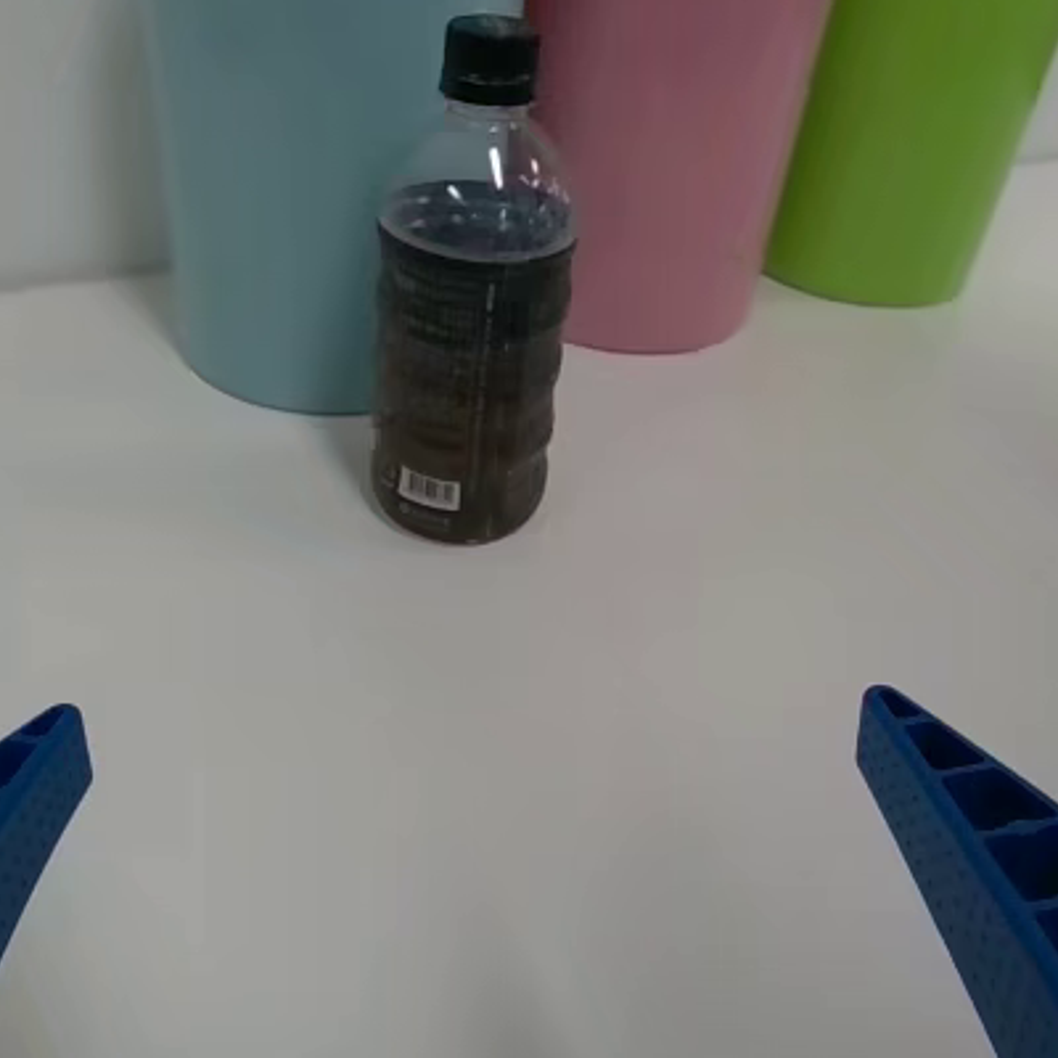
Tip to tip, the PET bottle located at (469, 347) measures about 18.6 cm.
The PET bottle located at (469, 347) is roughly 6.4 cm across.
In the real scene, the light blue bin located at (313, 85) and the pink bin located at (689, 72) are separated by 16.9 cm, point to point.
